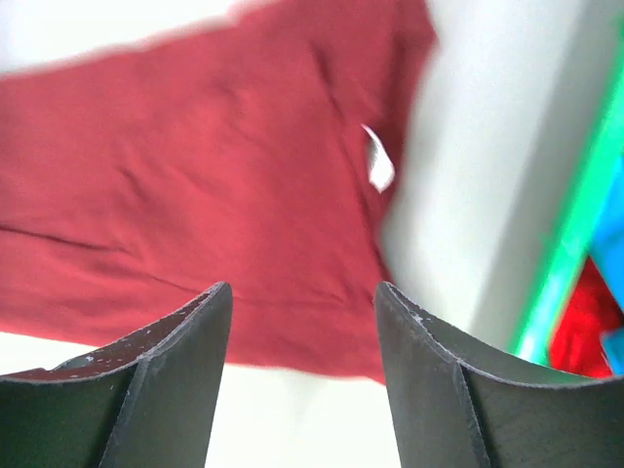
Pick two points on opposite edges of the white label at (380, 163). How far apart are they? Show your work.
True size ≈ 3.8 cm
Opposite edges: (377, 135), (383, 191)
Size in the image = √((383 - 377)² + (191 - 135)²) = 56 px
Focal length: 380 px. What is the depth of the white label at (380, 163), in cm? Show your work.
Depth = focal length × true size / size in the image = 380 × 3.8 / 56 = 25.8 cm
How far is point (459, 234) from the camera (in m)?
0.255
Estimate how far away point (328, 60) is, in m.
0.257
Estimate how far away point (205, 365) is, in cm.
10.8
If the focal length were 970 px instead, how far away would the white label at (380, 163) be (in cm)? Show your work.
Depth = focal length × true size / size in the image = 970 × 3.8 / 56 = 65.8 cm
